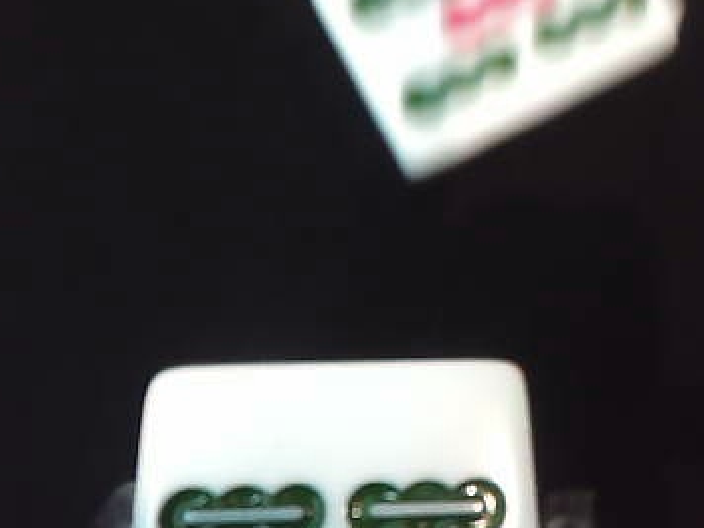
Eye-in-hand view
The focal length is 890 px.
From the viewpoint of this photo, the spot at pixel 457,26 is 122 mm away.
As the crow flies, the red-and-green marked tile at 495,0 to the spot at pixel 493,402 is 56 mm.
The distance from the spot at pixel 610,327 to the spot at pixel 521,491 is 54 mm.
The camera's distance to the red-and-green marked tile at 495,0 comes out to 122 mm.
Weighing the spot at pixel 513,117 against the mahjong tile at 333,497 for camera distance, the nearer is the mahjong tile at 333,497.
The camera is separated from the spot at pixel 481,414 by 100 mm.
